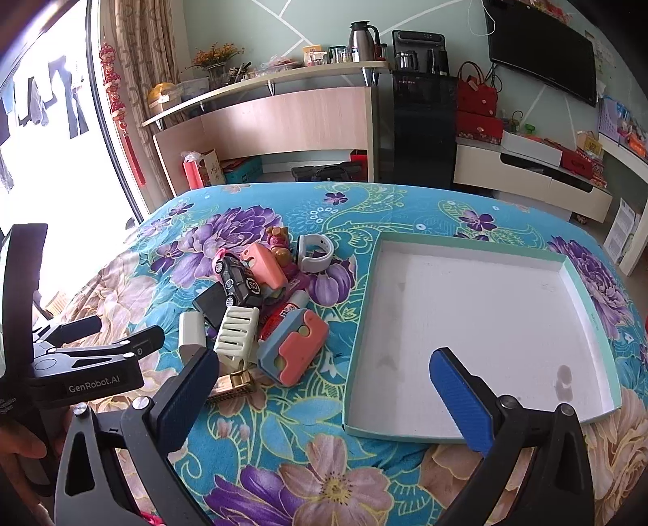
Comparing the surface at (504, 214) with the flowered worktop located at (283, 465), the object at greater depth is the surface at (504, 214).
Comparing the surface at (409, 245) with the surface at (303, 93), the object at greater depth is the surface at (303, 93).
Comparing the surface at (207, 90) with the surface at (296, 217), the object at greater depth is the surface at (207, 90).
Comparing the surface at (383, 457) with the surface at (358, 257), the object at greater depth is the surface at (358, 257).
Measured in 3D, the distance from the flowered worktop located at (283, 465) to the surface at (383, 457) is 2.9 in.
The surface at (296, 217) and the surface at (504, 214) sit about 14.4 in from each other.
